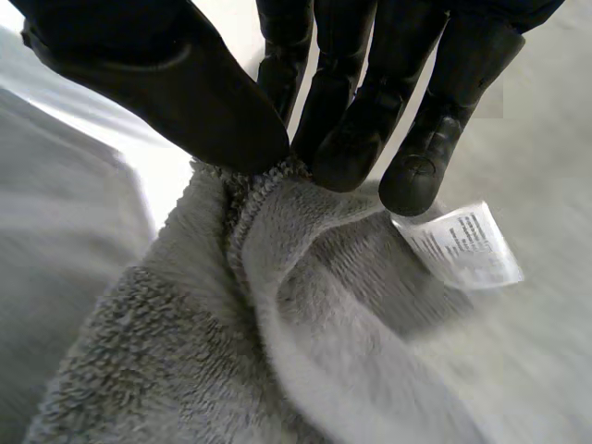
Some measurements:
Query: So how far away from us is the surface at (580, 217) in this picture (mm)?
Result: around 493 mm
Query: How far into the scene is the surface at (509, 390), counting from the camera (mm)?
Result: around 510 mm
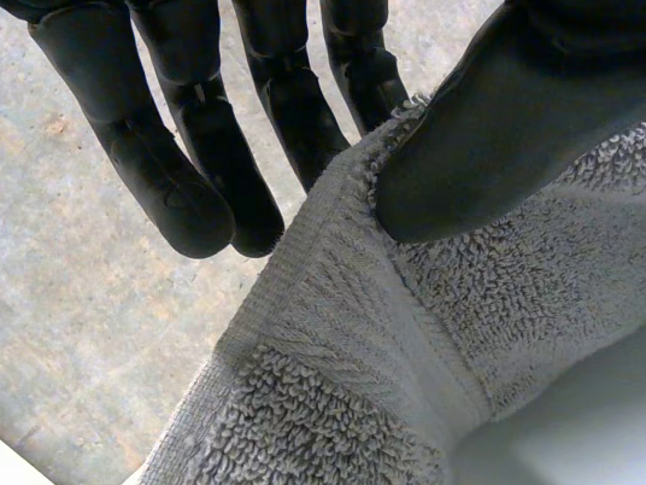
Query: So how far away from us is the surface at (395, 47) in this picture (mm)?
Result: around 716 mm
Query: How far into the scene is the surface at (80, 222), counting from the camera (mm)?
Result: around 625 mm
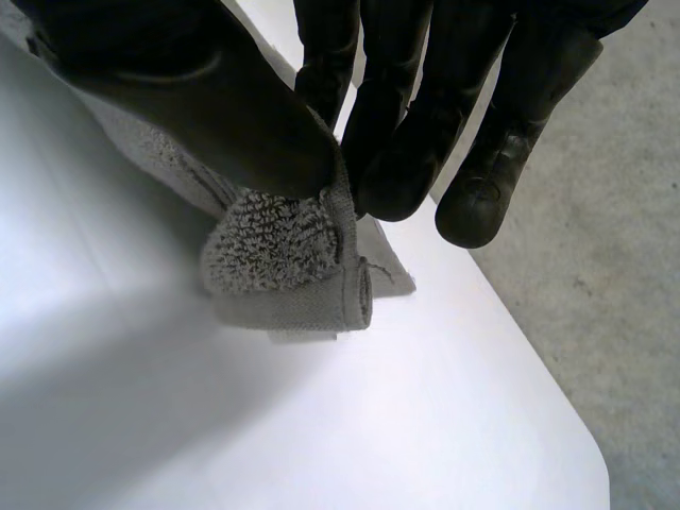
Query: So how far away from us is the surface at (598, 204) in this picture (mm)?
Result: around 557 mm
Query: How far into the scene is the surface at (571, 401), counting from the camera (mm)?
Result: around 618 mm
